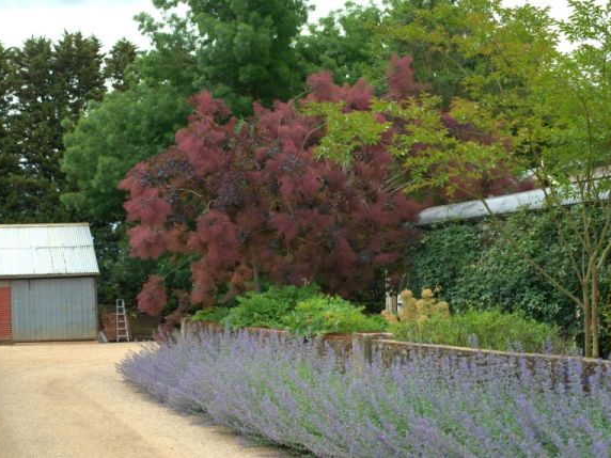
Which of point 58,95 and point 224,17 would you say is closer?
point 224,17

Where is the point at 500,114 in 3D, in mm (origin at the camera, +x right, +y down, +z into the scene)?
(2251, -1320, 10909)

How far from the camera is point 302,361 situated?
10.8m

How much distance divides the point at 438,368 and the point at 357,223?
24.8 feet

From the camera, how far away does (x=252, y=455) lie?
327 inches

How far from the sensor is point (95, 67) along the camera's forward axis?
4224cm

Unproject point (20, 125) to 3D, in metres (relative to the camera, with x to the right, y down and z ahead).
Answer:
(-11.97, -4.36, 39.78)

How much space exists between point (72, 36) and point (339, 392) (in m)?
38.3

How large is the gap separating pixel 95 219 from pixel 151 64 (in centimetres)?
740

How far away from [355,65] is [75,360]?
43.5ft

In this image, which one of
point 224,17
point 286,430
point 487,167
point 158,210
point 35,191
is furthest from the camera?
point 35,191

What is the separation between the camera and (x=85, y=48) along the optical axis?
42741 millimetres

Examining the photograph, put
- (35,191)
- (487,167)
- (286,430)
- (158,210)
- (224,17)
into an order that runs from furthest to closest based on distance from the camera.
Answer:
(35,191) > (224,17) > (158,210) > (487,167) > (286,430)

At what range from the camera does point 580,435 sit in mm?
5621

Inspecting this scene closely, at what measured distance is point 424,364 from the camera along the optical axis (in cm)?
833

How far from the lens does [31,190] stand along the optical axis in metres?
39.2

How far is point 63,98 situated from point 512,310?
32.0 m

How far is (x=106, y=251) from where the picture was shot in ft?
110

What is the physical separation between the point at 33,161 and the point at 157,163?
25.5 meters

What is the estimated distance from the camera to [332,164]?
16.5 m

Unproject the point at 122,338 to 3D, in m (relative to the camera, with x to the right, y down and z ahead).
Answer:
(-5.85, 3.51, 30.19)

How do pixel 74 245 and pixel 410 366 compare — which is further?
pixel 74 245

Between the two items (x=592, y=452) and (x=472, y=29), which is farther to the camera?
(x=472, y=29)
